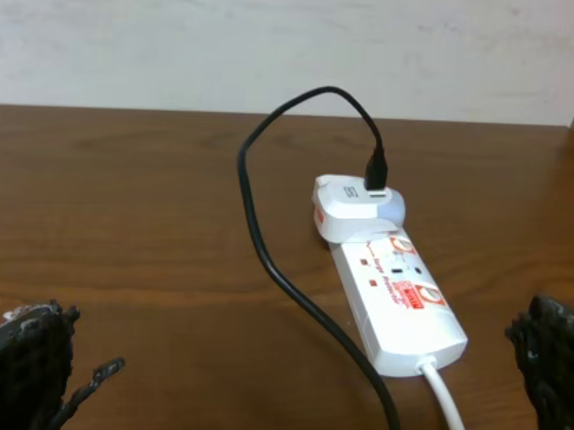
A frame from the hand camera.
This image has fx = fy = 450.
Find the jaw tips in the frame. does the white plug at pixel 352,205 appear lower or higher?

higher

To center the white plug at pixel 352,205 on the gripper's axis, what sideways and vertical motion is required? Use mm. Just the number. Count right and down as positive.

50, 91

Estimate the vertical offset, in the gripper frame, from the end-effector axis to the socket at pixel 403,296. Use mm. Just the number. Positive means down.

130

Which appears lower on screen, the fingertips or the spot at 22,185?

the fingertips

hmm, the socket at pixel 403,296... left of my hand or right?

right

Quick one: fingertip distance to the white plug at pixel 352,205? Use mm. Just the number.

259

